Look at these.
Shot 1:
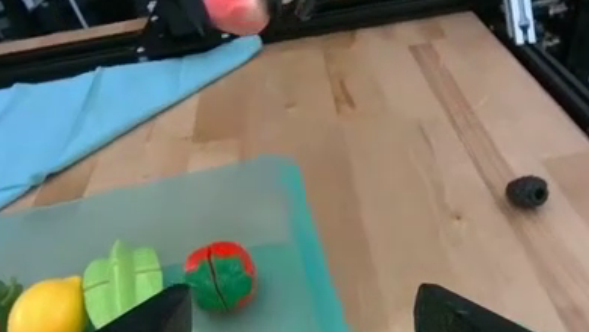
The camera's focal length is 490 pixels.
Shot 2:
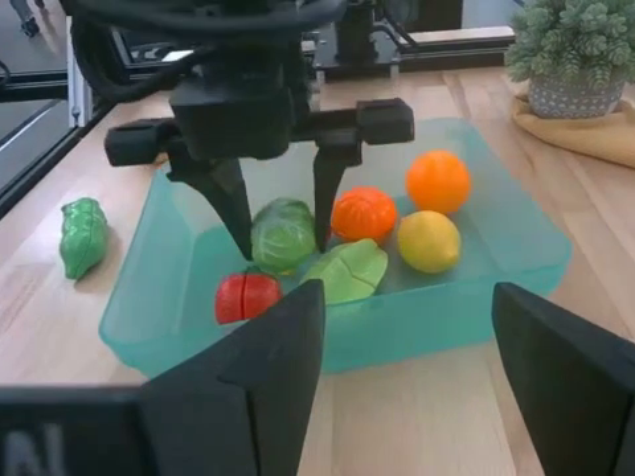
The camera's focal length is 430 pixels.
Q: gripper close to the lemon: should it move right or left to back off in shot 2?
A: Left
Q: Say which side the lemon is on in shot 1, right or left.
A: Left
